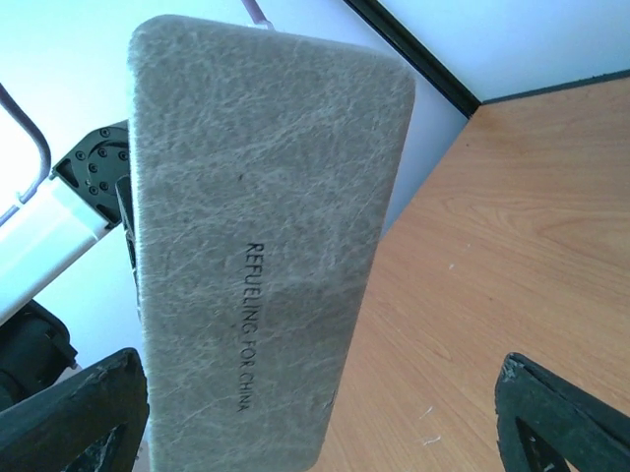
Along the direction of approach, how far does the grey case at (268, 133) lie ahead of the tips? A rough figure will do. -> 2cm
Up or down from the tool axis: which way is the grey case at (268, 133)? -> Up
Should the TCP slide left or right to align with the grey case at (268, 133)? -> Left
